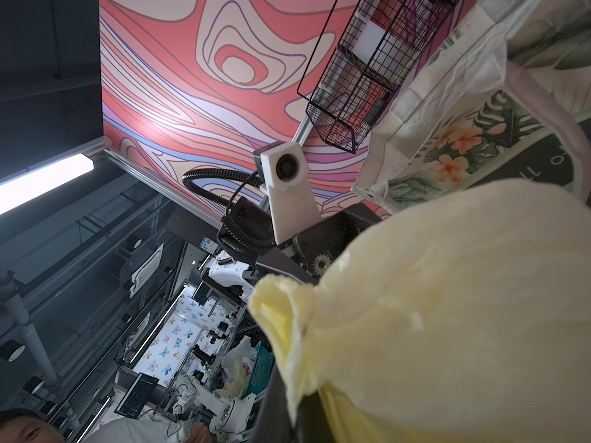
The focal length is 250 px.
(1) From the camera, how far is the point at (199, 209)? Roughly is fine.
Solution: The estimated depth of the point at (199, 209) from the camera is 0.85 m.
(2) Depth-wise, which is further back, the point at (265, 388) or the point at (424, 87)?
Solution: Of the point at (265, 388) and the point at (424, 87), the one farther from the camera is the point at (265, 388).
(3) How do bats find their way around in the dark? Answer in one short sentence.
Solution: Many bats use echolocation, making sounds and listening for the echoes.
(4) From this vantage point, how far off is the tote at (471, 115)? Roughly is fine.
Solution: The range from the camera to the tote at (471, 115) is 0.24 m.
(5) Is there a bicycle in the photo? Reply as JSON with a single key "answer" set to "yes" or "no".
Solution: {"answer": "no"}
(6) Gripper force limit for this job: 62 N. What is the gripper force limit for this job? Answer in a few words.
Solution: 62 N
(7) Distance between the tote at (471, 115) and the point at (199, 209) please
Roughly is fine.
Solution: The real-world distance between the tote at (471, 115) and the point at (199, 209) is approximately 0.79 m.
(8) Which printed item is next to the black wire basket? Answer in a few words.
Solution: The floral-print bag
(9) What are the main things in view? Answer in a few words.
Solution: Yellow plastic bag, floral bag, wire basket, white camera device, ceiling light
